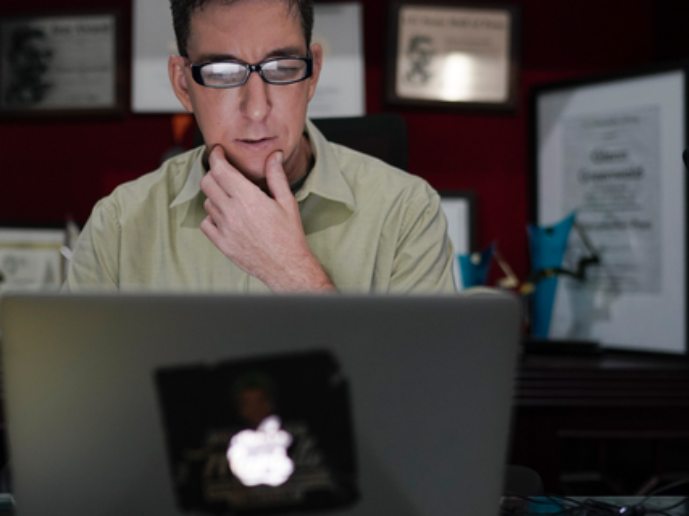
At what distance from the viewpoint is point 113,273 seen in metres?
1.27

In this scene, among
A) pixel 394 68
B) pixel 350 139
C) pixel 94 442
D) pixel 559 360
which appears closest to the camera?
pixel 94 442

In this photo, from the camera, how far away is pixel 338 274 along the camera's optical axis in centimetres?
131

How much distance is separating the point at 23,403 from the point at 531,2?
91.4 inches

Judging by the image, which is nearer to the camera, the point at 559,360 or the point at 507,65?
the point at 559,360

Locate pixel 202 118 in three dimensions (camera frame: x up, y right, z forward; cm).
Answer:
(23, -23, 120)

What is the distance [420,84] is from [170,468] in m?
2.05

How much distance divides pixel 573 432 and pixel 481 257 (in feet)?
1.75

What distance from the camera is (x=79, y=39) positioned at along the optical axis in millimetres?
2320

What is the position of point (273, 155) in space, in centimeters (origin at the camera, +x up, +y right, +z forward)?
(17, -12, 121)

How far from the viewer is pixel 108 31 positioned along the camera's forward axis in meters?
2.32

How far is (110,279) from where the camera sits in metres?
1.26

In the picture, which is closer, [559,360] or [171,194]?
[171,194]

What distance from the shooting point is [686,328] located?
79.5 inches

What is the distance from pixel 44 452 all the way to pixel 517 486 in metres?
0.79

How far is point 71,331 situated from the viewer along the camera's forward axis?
1.67 feet

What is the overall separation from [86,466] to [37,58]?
83.6 inches

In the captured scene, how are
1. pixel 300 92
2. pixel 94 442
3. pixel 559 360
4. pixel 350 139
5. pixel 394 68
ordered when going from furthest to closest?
pixel 394 68
pixel 559 360
pixel 350 139
pixel 300 92
pixel 94 442

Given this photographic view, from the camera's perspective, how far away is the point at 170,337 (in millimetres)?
501

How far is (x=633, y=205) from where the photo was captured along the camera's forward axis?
215 centimetres

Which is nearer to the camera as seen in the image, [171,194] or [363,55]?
[171,194]

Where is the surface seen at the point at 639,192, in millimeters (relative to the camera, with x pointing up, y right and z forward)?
(182, 821, 2143)
